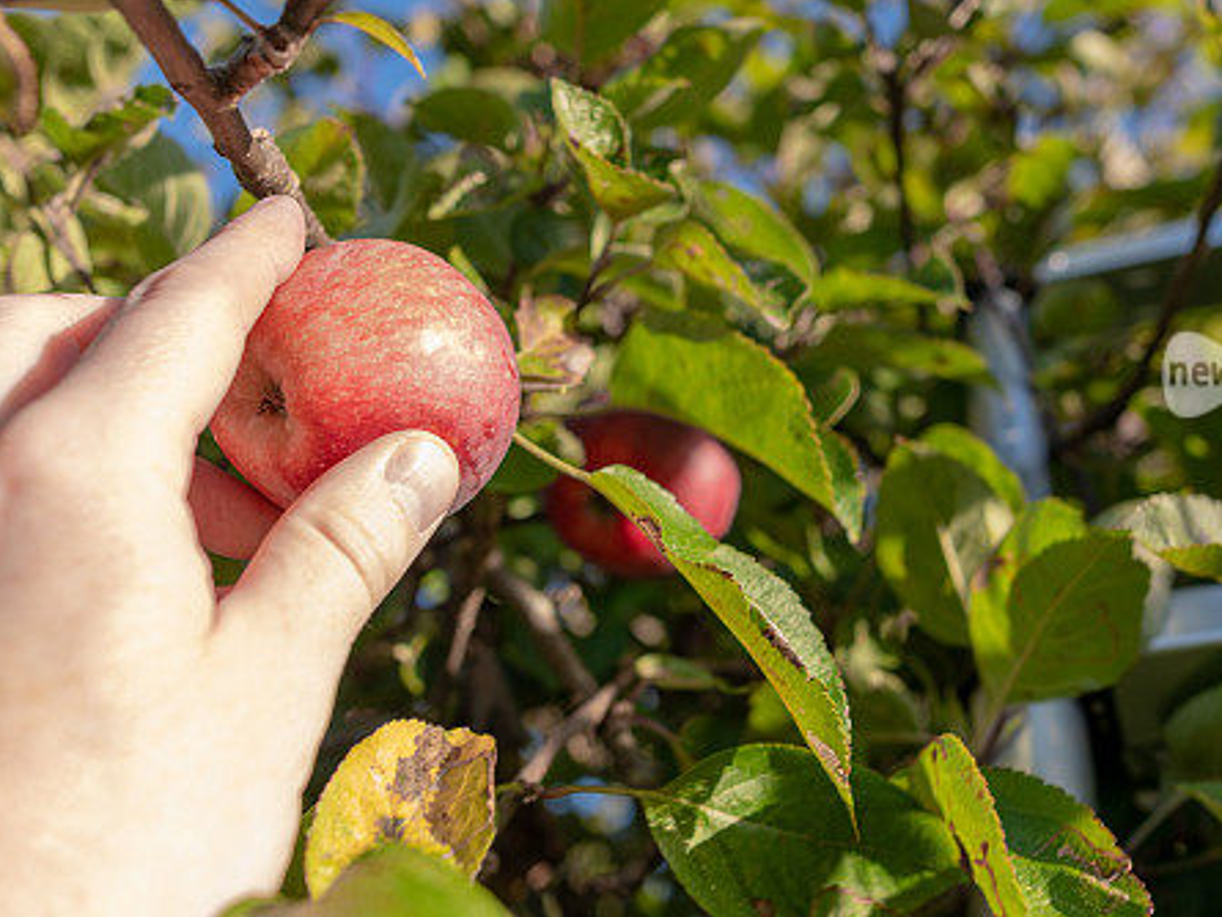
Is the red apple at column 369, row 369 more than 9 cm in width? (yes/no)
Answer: no
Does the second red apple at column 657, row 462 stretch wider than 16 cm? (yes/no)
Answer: no
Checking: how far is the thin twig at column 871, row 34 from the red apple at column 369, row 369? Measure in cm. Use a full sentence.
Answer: The vector from the thin twig at column 871, row 34 to the red apple at column 369, row 369 has a length of 31.9 cm.
